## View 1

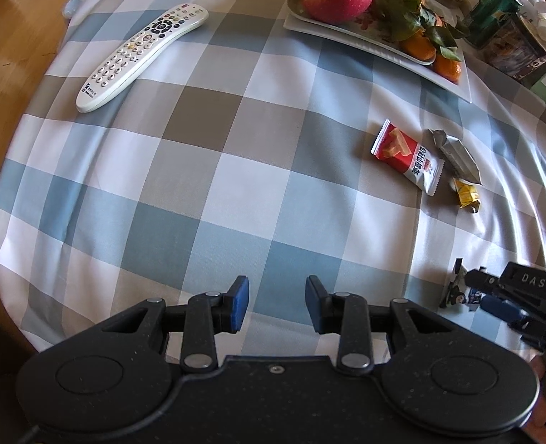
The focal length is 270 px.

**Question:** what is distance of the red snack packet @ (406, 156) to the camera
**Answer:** 0.227 m.

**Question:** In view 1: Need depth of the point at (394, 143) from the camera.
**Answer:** 0.231 m.

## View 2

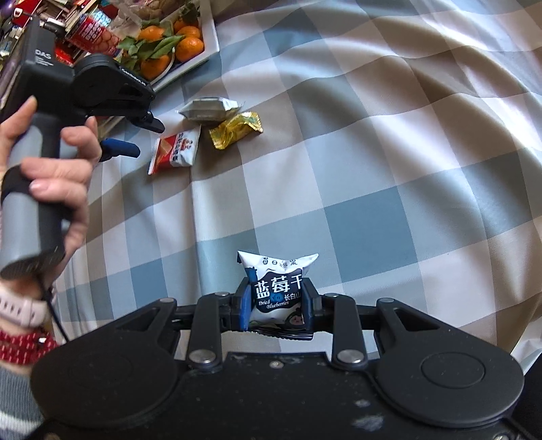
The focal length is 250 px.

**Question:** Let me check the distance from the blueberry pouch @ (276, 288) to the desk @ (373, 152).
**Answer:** 0.139 m.

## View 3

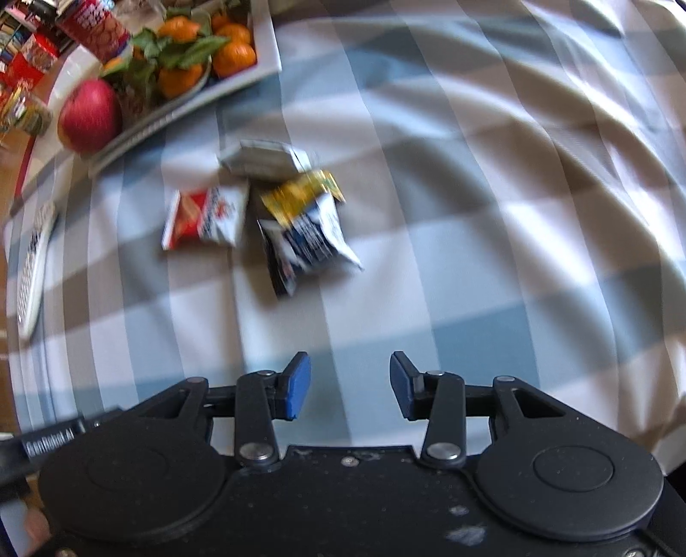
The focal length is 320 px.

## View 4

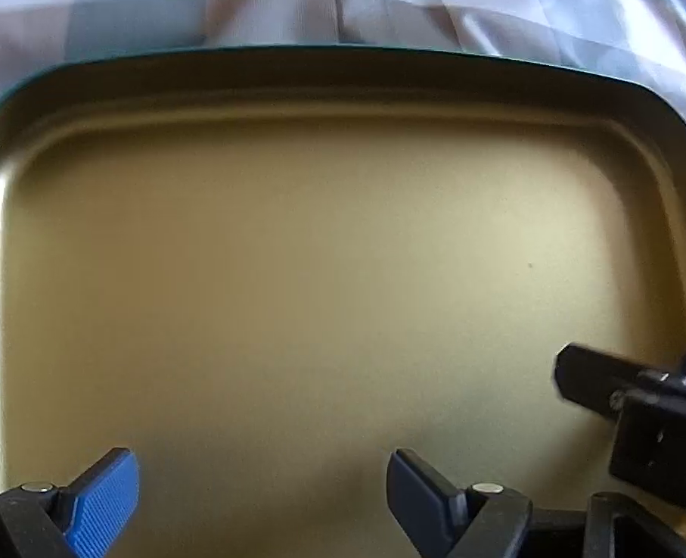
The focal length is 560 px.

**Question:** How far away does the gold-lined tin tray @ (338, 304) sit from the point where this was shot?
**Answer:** 0.199 m.

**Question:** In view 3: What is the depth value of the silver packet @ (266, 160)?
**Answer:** 0.198 m.

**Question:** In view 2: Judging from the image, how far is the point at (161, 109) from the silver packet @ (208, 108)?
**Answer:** 0.116 m.

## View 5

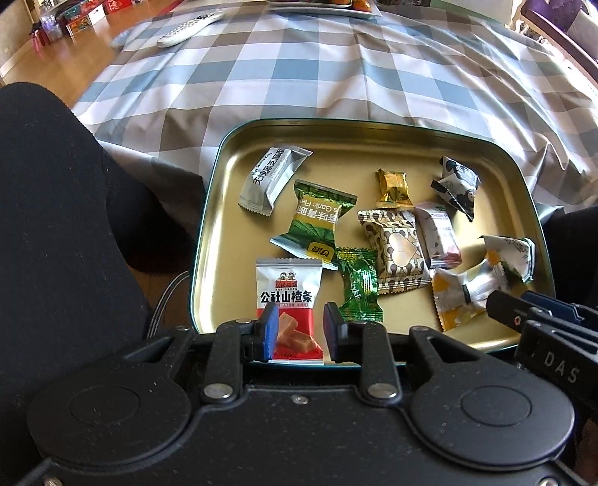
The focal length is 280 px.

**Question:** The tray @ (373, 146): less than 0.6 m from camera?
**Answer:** Yes.

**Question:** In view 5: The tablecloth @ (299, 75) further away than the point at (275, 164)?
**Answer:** Yes.

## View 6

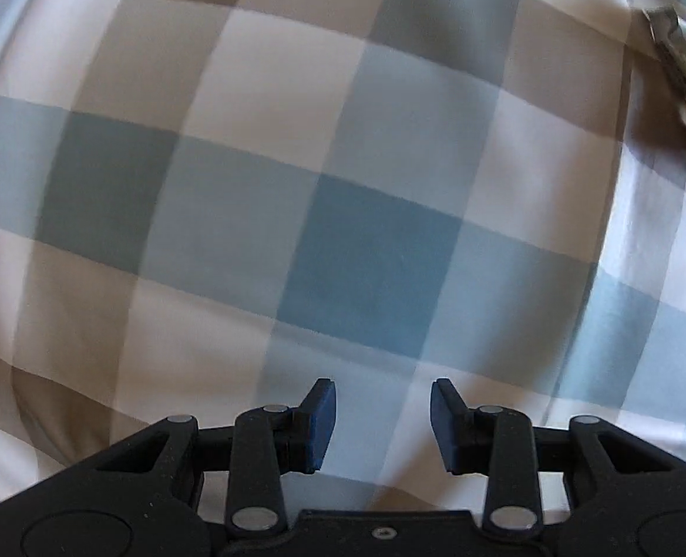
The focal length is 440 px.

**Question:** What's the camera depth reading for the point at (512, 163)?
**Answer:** 0.177 m.

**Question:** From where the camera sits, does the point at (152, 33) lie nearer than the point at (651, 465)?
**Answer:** No.

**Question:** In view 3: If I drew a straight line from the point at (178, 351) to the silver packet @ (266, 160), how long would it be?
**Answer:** 0.156 m.

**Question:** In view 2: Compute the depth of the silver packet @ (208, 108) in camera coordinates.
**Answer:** 0.232 m.

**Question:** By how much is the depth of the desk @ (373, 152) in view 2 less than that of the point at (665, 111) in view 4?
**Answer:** 0.033 m.

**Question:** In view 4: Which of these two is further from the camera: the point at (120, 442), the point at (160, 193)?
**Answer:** The point at (160, 193).

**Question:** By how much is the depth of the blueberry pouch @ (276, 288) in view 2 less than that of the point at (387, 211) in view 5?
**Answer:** 0.102 m.

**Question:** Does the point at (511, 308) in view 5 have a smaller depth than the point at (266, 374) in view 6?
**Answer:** Yes.

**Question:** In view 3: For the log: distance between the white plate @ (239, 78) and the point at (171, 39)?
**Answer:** 0.082 m.

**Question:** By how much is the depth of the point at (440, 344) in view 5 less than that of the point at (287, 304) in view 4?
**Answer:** 0.113 m.

